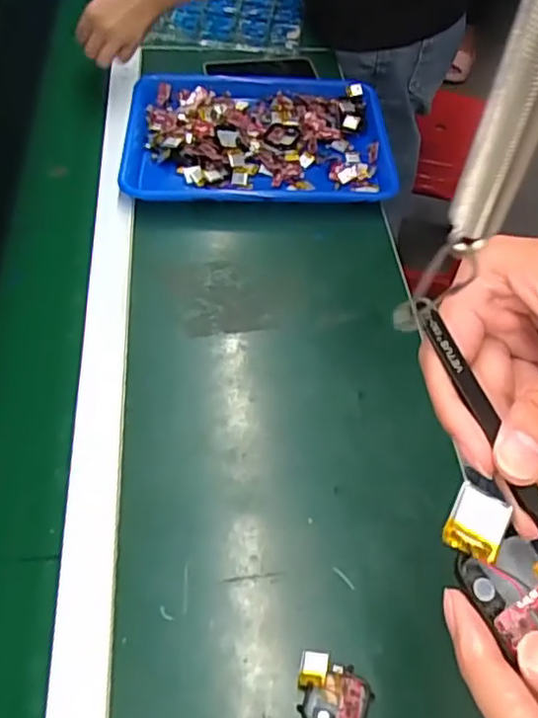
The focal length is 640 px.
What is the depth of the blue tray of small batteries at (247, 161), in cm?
84.9
